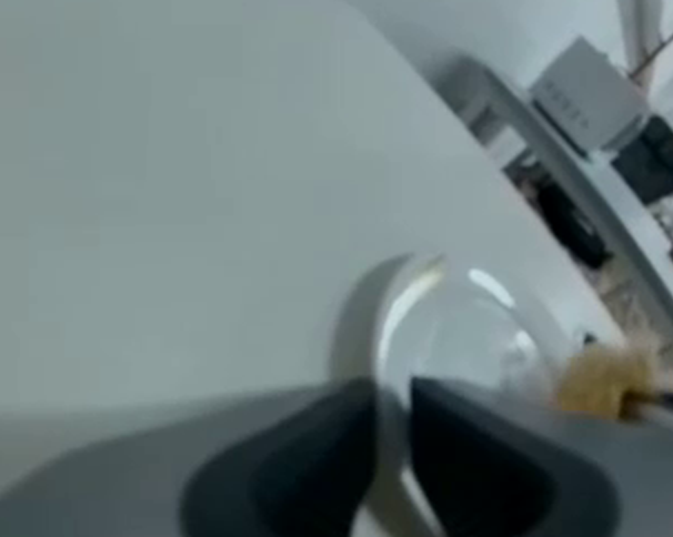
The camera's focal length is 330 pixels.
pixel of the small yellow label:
No small yellow label in this image.
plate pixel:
<445, 325>
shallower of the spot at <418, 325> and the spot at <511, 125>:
The spot at <418, 325>.
